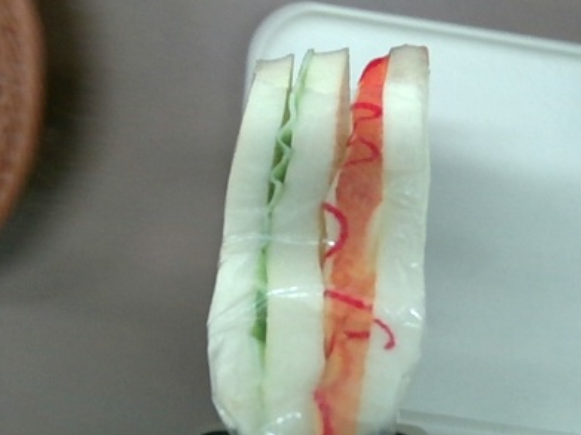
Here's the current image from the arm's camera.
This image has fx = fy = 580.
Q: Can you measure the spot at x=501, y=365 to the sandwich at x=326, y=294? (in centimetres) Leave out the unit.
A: 28.5
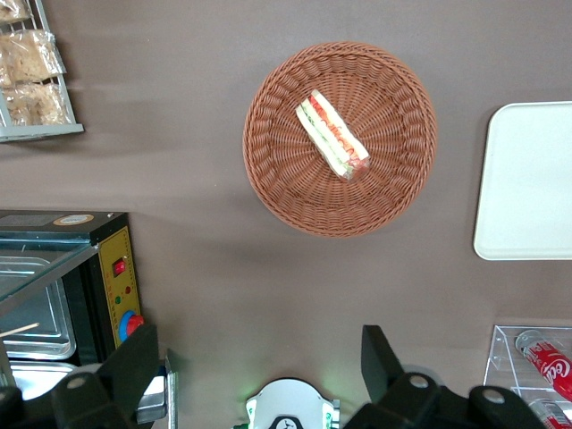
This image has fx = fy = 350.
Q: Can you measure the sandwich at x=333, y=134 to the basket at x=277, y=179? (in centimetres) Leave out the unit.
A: 14.3
